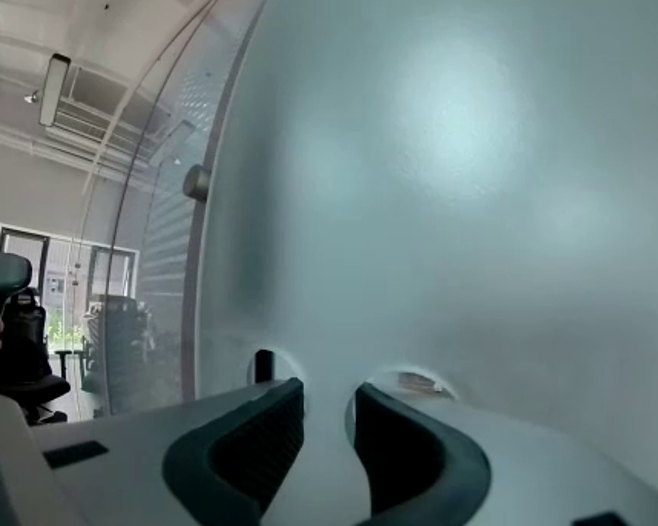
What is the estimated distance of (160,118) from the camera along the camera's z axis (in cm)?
41.4

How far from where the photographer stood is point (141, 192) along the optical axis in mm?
379

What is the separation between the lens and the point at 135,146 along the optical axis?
0.448 m

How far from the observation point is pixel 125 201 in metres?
0.420

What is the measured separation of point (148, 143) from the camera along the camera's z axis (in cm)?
41.8
